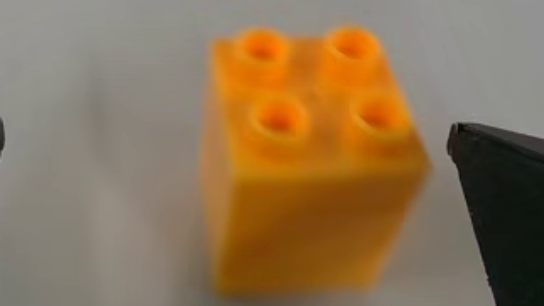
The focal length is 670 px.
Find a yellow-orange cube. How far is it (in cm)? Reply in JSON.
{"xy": [308, 159], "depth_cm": 9.8}
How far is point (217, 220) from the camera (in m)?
0.115
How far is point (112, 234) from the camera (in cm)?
12.4
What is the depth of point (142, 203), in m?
0.129
